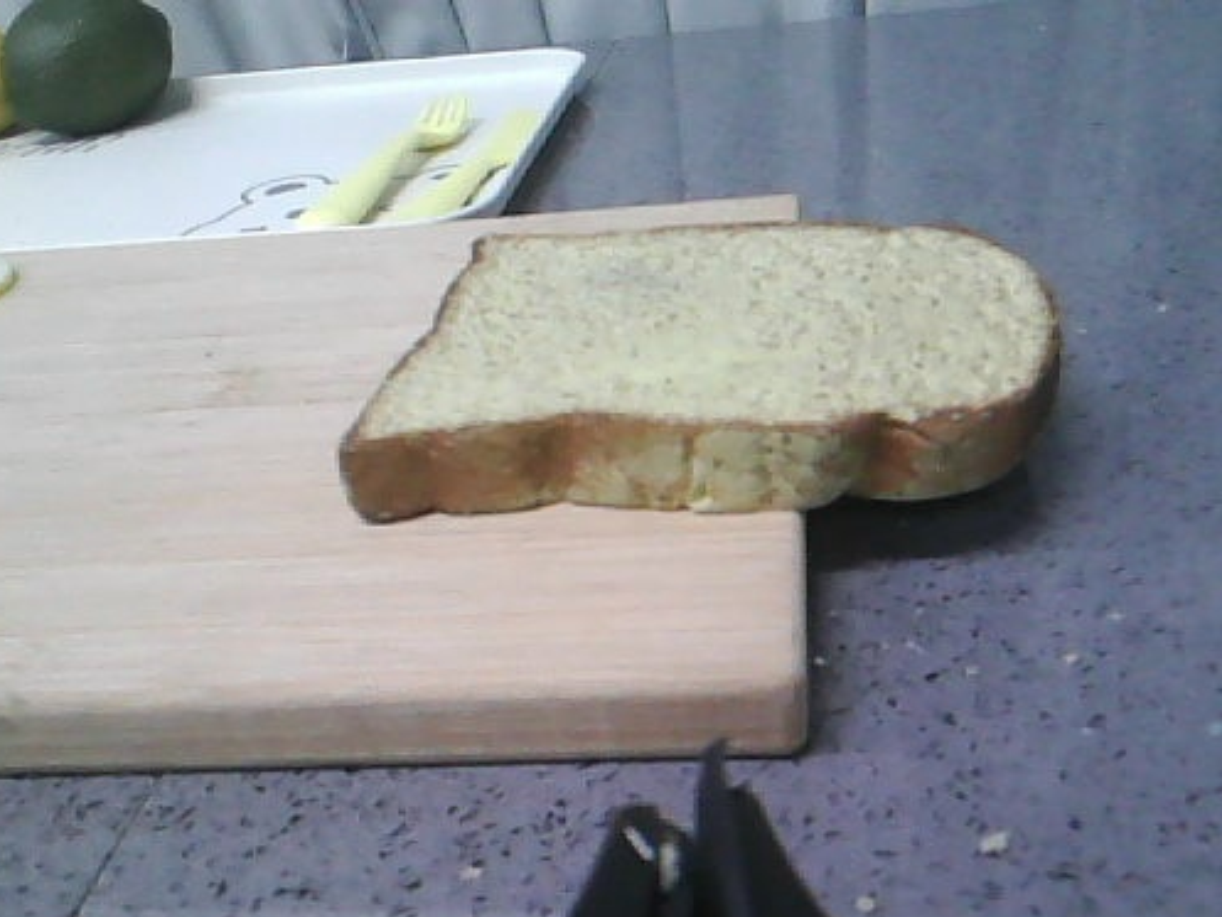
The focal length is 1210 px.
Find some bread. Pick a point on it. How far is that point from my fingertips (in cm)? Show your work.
Where the fingertips would meet: pixel (697, 893), depth: about 11.7 cm
Bread: pixel (724, 357), depth: about 26.1 cm
Forward = object depth - fingertip depth = 26.1 - 11.7 = 14.4 cm
Right of the fingertips: about 1.0 cm
Down from the fingertips: about -7.6 cm
Total distance = sqrt(forward^2 + right^2 + down^2) = sqrt(14.4^2 + 1.0^2 + (-7.6)^2) = 16.3 cm
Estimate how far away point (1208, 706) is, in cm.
20.3
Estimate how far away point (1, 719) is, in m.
0.212
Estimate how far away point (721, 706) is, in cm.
19.8
